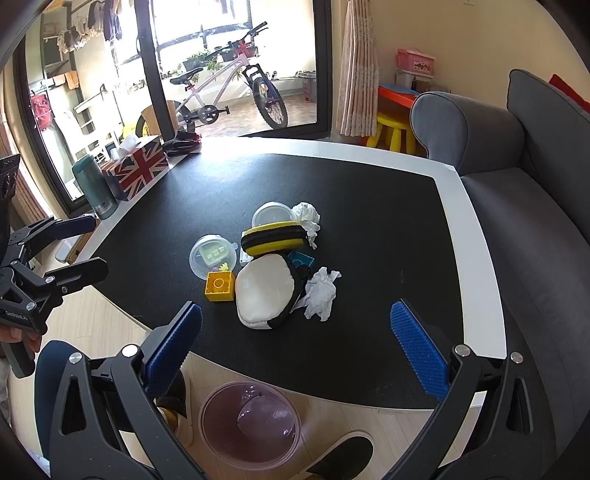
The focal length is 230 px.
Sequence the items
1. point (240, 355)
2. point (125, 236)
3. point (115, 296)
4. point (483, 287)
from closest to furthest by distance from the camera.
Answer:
point (240, 355), point (483, 287), point (115, 296), point (125, 236)

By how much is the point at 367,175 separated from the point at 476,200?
282 mm

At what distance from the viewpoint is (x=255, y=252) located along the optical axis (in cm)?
25.9

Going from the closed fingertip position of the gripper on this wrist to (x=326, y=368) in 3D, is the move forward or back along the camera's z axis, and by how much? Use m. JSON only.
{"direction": "forward", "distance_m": 0.074}

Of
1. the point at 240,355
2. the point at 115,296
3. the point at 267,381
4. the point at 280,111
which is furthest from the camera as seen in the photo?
the point at 280,111

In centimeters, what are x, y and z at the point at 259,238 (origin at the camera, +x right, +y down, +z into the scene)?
(-3.8, -0.1, 24.3)

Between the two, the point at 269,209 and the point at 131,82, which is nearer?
the point at 269,209

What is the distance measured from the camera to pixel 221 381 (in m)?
0.56

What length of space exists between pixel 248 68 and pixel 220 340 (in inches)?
69.62

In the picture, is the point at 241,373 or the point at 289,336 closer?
the point at 241,373

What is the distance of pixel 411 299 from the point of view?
0.808ft

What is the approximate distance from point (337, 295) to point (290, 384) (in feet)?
0.38

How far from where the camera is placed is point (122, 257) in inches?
12.60

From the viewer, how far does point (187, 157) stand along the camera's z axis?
1.829 feet

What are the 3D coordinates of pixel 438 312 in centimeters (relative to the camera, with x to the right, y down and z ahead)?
(17.8, 9.0, 22.8)

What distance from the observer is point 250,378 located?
201mm

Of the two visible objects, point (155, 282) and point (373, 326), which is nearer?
point (373, 326)

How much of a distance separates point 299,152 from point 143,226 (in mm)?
383

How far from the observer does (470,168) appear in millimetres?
471

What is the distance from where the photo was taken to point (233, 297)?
0.870ft

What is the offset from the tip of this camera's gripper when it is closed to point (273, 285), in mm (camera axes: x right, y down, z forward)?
(-24, 13, 110)

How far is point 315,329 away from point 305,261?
0.08 meters

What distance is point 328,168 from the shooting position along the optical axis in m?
0.45

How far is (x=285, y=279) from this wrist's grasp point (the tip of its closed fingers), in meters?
0.11

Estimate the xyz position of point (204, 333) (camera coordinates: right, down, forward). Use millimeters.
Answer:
(-105, 110, 234)

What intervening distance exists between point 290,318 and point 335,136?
1.52 meters

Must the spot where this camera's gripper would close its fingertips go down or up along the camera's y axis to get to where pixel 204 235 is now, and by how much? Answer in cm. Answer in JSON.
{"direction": "up", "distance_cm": 4.2}
